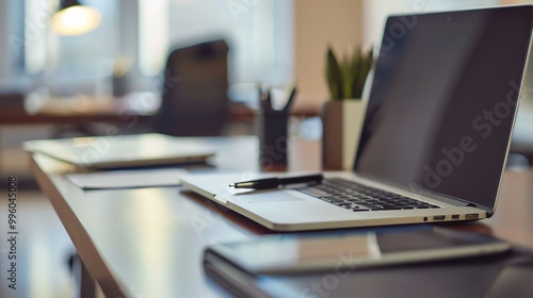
Hey, which is nearer the camera, the black pen at (277, 182) or the white plant pot?
the black pen

Is the camera closer to the potted plant than to the laptop keyboard? Reply YES or NO.
NO

The pen holder cup is how far from the camera? Round it.
170 centimeters

So is pixel (501, 40) further from the camera than 60 centimeters, would you say? Reply YES or NO.
YES

How far off is pixel (465, 93) from whoever took this picture? Round it.
128 centimeters

Tell me the distance from the viewpoint to pixel (491, 184). Round it.
118 centimeters

how far between the pen holder cup at (273, 139) and the white plant pot at (341, 132)
Round it.
12 centimeters

Camera-to-pixel (312, 230) range? Round it.
111 centimeters

